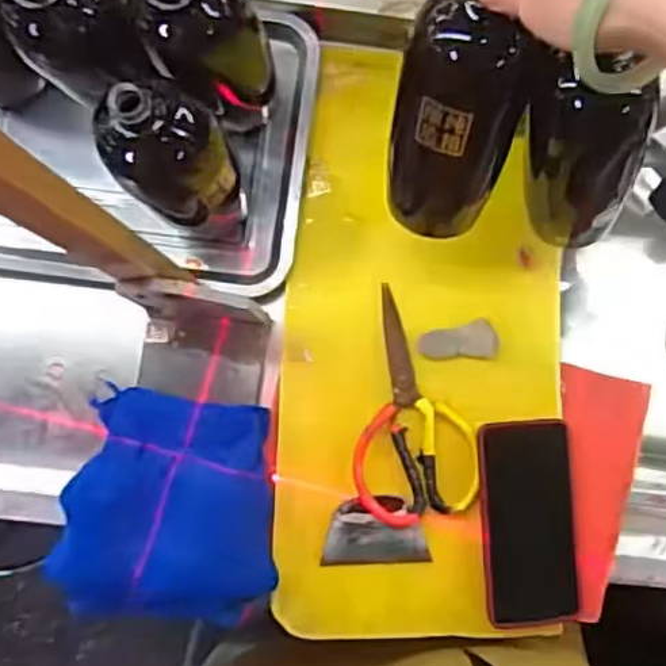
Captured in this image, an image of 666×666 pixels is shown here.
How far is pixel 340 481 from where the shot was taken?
655 mm

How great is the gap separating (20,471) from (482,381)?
399mm

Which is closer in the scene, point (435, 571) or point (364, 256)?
point (435, 571)

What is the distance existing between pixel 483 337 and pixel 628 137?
21.6 centimetres

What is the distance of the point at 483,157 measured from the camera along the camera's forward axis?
1.725 feet

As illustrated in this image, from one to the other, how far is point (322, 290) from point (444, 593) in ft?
0.919

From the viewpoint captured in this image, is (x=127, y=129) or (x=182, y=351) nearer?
(x=127, y=129)

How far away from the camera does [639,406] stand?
2.088ft

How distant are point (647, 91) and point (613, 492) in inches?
13.22

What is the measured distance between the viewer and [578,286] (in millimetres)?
809

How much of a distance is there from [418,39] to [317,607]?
0.443m

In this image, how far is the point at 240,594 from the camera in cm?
63.7

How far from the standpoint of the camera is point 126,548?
2.075 feet

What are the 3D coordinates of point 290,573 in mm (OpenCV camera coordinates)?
(-32, 199, 640)

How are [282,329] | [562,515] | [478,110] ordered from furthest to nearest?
[282,329], [562,515], [478,110]

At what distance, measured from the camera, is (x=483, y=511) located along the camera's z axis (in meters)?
0.623

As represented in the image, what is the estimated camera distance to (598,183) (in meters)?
0.525

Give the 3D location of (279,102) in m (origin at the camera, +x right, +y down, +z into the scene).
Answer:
(-0.045, -0.210, 0.715)

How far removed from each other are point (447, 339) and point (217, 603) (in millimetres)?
286

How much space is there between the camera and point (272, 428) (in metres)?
0.664

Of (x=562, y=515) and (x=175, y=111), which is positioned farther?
(x=562, y=515)

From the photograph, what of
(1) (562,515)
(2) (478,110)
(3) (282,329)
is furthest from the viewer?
(3) (282,329)

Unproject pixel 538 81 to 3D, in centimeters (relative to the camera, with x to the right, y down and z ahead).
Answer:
(13.3, -16.1, 47.8)
